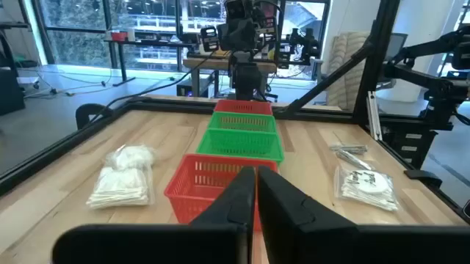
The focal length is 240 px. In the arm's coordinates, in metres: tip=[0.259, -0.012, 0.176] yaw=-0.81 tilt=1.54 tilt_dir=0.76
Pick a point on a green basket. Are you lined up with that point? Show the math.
Green basket: at (225, 142)
Going straight down, the gripper lands: below the picture
Gap right in the picture ≈ -0.030 m
Gap up in the picture ≈ 0.373 m
Picture right, in the arm's axes = (cos(yaw), sin(yaw)) = (cos(-0.81), sin(-0.81)) = (0.689, -0.724)
Picture up, in the arm's axes = (-sin(yaw), cos(yaw)) = (0.724, 0.689)
Move = gap right × picture right + gap up × picture up = -0.030 × (0.689, -0.724) + 0.373 × (0.724, 0.689) = (0.249, 0.279) m
Target = tip + move = (0.259, -0.012) + (0.249, 0.279) = (0.508, 0.267) m
Length of the move = √(0.249² + 0.279²) = 0.374 m
Lined up (within 0.02 m)? 0.374 ≥ 0.02, so no
